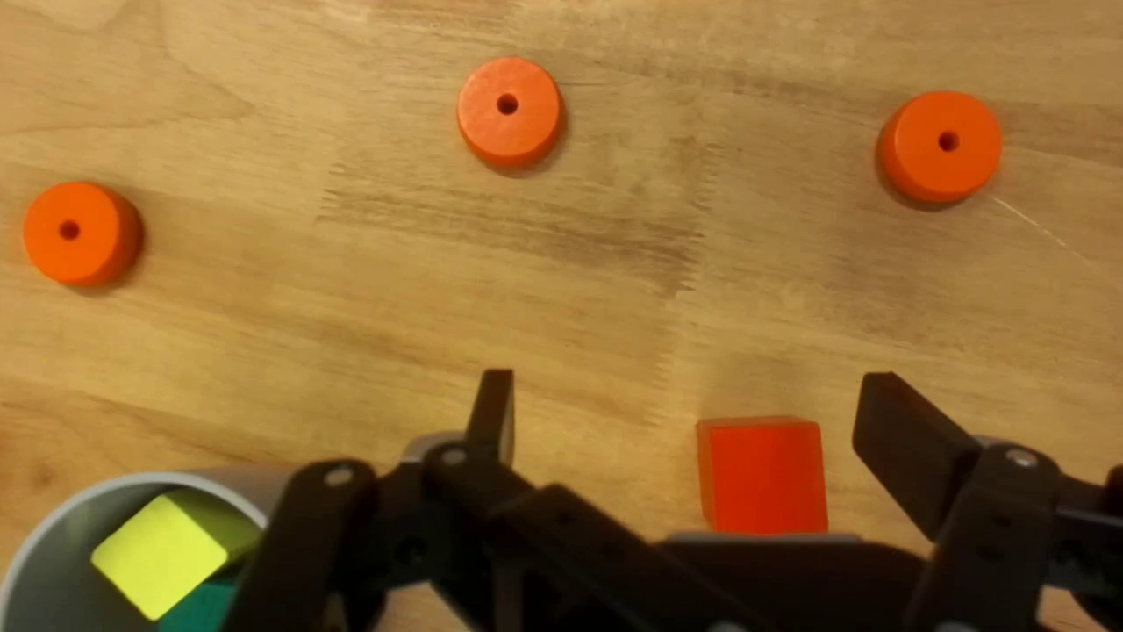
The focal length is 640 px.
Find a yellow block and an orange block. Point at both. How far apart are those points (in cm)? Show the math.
Yellow block: pixel (189, 534), depth: about 18.5 cm
Orange block: pixel (758, 450), depth: about 19.1 cm
Gap across the image: about 16.7 cm
Depth gap = 19.1 - 18.5 = 0.6 cm
Straight-line distance = sqrt(gap across the image^2 + depth gap^2) = sqrt(16.7^2 + 0.6^2) = 16.7 cm
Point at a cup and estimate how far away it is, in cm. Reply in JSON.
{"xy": [60, 598], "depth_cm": 17.8}
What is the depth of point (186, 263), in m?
0.232
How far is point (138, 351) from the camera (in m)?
0.231
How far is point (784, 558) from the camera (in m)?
0.093
